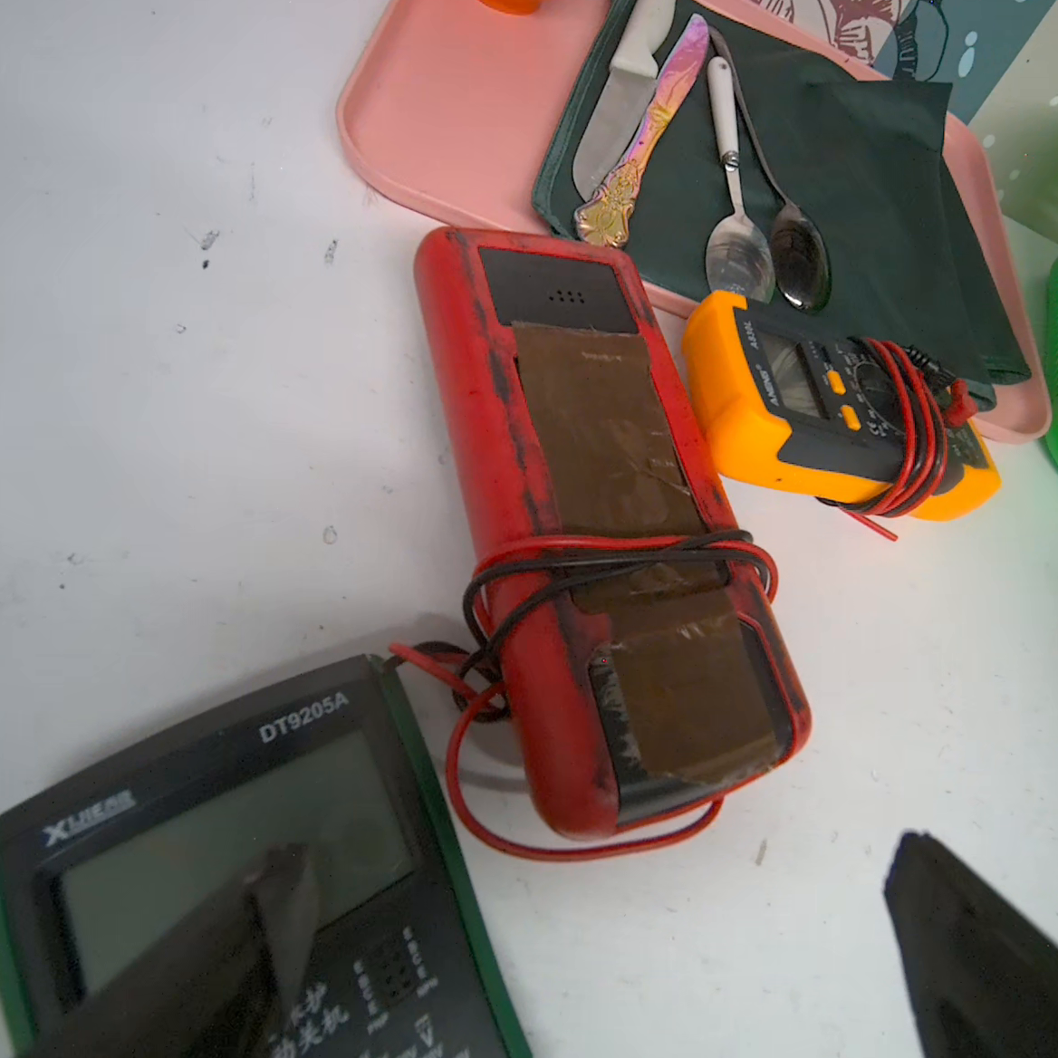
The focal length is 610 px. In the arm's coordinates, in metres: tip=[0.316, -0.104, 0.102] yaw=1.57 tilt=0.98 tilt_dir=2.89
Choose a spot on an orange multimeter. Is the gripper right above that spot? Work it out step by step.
Orange multimeter: pixel (825, 401)
Spot straight below the gripper: (509, 857)
Offset right in the image ≈ 0.105 m
Offset up in the image ≈ 0.140 m
Image right, in the arm's axes = (cos(yaw), sin(yaw)) = (cos(1.57), sin(1.57)) = (0.001, 1.000)
Image up, in the arm's axes = (-sin(yaw), cos(yaw)) = (-1.000, 0.001)
Move = offset right · image right + offset up · image up = 0.105 · (0.001, 1.000) + 0.140 · (-1.000, 0.001) = (-0.140, 0.105) m
Target = tip + move = (0.316, -0.104) + (-0.140, 0.105) = (0.176, 0.001) m
Distance to move = √((-0.140)² + 0.105²) = 0.175 m
Lined up (within 0.02 m)? 0.175 ≥ 0.02, so no
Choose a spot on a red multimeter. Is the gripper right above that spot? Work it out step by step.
Red multimeter: pixel (592, 514)
Spot straight below the gripper: (509, 857)
Offset right in the image ≈ 0.014 m
Offset up in the image ≈ 0.082 m
Image right, in the arm's axes = (cos(yaw), sin(yaw)) = (cos(1.57), sin(1.57)) = (0.001, 1.000)
Image up, in the arm's axes = (-sin(yaw), cos(yaw)) = (-1.000, 0.001)
Move = offset right · image right + offset up · image up = 0.014 · (0.001, 1.000) + 0.082 · (-1.000, 0.001) = (-0.082, 0.014) m
Target = tip + move = (0.316, -0.104) + (-0.082, 0.014) = (0.234, -0.090) m
Distance to move = √((-0.082)² + 0.014²) = 0.083 m
Lined up (within 0.02 m)? 0.083 ≥ 0.02, so no
